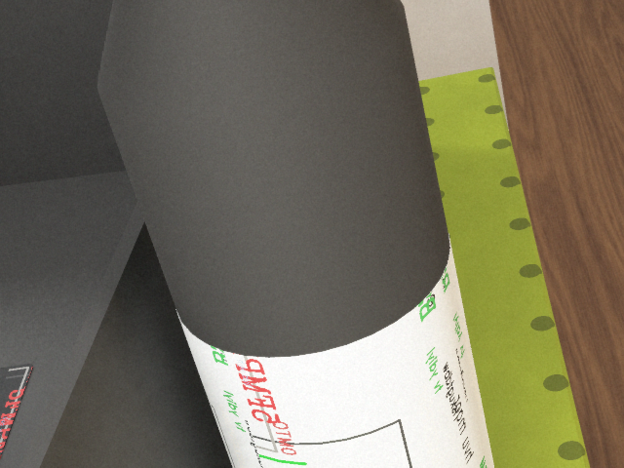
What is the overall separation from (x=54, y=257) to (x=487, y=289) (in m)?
0.263

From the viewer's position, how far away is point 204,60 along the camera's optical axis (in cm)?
30.6

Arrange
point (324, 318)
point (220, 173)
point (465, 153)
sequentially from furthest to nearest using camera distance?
1. point (465, 153)
2. point (324, 318)
3. point (220, 173)

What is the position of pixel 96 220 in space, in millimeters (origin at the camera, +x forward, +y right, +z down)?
(744, -131, -8)

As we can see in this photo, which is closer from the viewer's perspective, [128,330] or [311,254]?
[311,254]

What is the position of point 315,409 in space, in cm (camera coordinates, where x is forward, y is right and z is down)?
(35.9, 0.1, 5.2)

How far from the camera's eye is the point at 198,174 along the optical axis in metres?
0.318

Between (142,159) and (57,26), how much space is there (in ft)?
1.423

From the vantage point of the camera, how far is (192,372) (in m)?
0.428

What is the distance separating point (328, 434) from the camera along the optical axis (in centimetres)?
36.5

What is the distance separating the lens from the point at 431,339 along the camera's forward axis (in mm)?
364

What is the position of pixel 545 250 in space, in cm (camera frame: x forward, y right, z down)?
(184.7, 35.1, 2.4)

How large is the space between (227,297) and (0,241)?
44.0cm

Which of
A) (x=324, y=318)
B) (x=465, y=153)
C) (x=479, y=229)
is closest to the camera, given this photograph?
(x=324, y=318)

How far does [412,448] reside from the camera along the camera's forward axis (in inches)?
14.78

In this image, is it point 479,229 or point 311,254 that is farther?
point 479,229

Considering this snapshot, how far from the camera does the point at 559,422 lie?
1.712 ft

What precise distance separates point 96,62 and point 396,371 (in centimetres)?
44.1

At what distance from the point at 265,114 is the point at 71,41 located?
46.1cm

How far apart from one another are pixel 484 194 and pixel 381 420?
0.332m

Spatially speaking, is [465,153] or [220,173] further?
[465,153]

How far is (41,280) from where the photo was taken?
2.302ft

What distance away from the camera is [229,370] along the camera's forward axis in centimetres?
36.2
